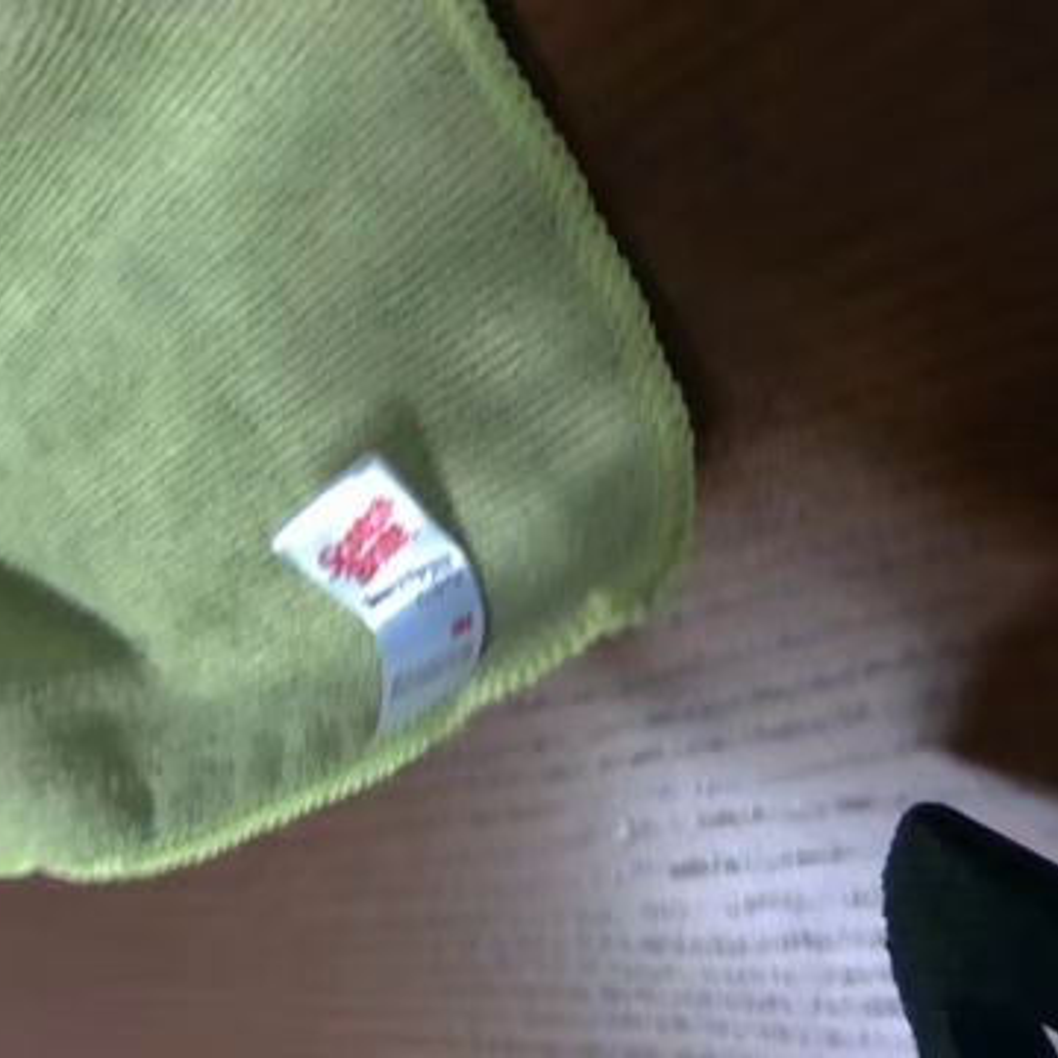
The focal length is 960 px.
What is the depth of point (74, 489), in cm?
17.0
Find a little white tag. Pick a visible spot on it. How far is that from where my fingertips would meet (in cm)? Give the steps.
Where the fingertips would meet: at (412, 875), depth: about 9.5 cm
Little white tag: at (360, 542), depth: about 13.1 cm
Forward = object depth - fingertip depth = 13.1 - 9.5 = 3.6 cm
Right of the fingertips: about -0.7 cm
Down from the fingertips: about -3.2 cm
Straight-line distance = sqrt(forward^2 + right^2 + down^2) = sqrt(3.6^2 + (-0.7)^2 + (-3.2)^2) = 4.9 cm
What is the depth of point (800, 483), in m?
0.105
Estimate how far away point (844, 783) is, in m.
0.108
